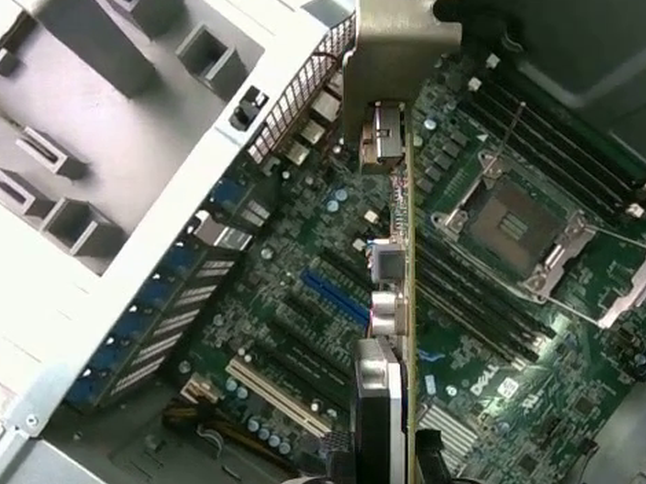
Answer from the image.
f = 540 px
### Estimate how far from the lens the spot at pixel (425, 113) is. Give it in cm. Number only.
39.2

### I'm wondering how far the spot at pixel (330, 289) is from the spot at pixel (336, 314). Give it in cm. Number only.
1.9

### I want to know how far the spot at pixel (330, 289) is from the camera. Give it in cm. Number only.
38.2

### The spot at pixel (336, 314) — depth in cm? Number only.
38.7

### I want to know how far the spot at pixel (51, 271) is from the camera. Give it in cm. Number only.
41.7

